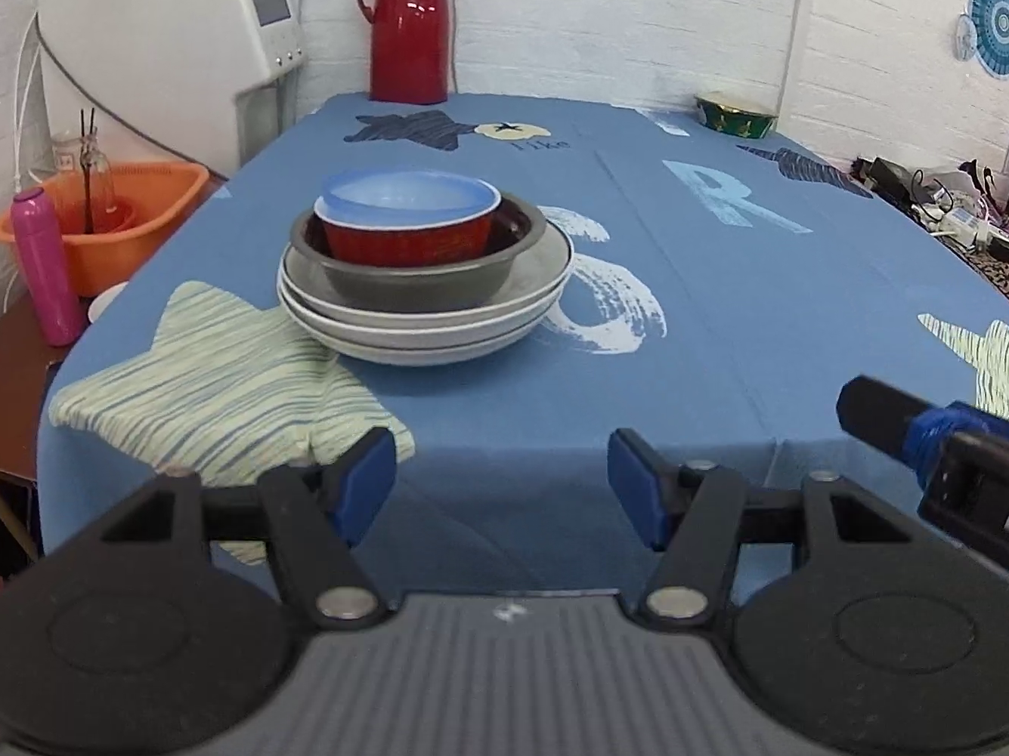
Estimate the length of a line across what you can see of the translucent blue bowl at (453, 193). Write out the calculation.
Actual span ≈ 10.4 cm
Edge pixels: (316, 201), (500, 197)
Span in pixels = sqrt((500 - 316)^2 + (201 - 197)^2) = 184 px
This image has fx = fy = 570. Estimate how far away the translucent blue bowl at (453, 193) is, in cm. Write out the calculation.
Depth = focal length * actual span / span in pixels = 570 * 10.4 / 184 = 32.2 cm
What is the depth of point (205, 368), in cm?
29.0
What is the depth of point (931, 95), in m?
1.034
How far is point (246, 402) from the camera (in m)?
0.268
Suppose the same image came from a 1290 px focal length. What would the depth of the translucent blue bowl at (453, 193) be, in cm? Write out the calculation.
Depth = focal length * actual span / span in pixels = 1290 * 10.4 / 184 = 72.9 cm
